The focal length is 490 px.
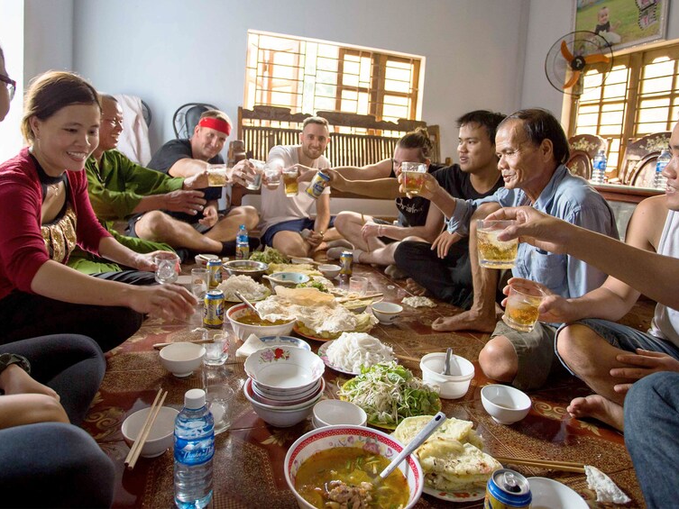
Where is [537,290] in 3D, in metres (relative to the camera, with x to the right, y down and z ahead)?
(0.83, 0.15, 2.03)

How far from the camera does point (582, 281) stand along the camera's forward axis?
94.2 inches

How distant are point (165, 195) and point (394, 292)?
2021mm

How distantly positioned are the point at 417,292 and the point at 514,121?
147cm

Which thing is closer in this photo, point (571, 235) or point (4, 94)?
point (4, 94)

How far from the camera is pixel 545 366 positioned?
7.29ft

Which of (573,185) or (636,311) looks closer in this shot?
(573,185)

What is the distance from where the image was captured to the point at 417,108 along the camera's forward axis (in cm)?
778

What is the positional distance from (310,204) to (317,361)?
364 centimetres

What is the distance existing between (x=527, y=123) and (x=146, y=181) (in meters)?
3.09

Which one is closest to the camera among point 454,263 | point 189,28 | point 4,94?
point 4,94

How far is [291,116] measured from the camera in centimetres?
665

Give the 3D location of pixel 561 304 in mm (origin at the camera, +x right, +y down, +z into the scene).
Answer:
(875, 199, 1927)

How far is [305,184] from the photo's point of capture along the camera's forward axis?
195 inches

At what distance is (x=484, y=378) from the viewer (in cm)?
230

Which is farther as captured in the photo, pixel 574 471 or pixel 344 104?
pixel 344 104

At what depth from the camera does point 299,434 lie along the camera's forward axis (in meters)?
1.71

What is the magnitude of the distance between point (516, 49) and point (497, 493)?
27.6ft

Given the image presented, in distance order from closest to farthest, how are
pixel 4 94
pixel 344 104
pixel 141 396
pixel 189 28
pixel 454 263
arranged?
pixel 4 94 → pixel 141 396 → pixel 454 263 → pixel 189 28 → pixel 344 104

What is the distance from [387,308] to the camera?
294 centimetres

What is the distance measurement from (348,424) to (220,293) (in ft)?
3.73

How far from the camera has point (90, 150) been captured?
7.56 feet

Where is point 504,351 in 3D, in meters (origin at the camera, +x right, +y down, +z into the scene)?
(0.75, 0.44, 2.21)
